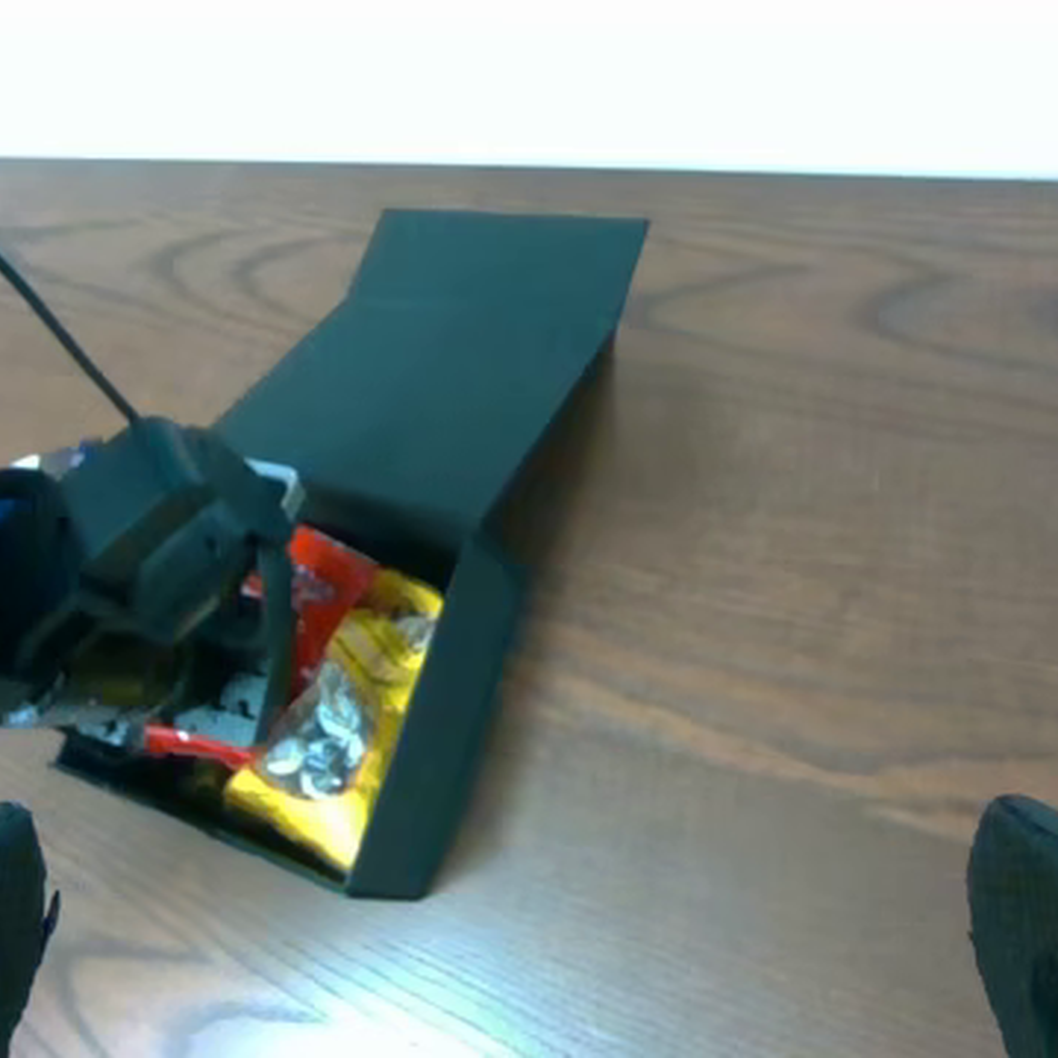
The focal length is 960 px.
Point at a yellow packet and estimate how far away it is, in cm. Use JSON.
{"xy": [310, 780], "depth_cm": 46.1}
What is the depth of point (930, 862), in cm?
41.8
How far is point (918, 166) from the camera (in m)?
0.552
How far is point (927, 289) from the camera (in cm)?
51.8
